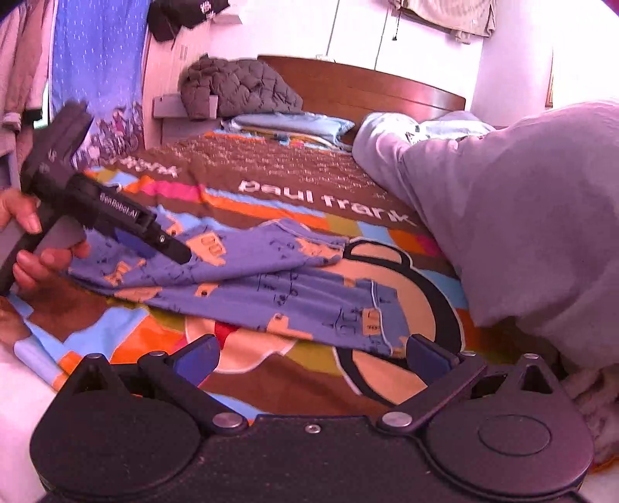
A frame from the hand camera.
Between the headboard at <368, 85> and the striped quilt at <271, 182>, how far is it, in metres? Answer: approximately 1.434 metres
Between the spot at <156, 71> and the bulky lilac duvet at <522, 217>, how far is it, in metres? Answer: approximately 1.840 metres
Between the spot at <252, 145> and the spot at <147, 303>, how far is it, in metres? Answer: approximately 1.063 metres
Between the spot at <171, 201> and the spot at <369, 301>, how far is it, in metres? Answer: approximately 0.402 metres
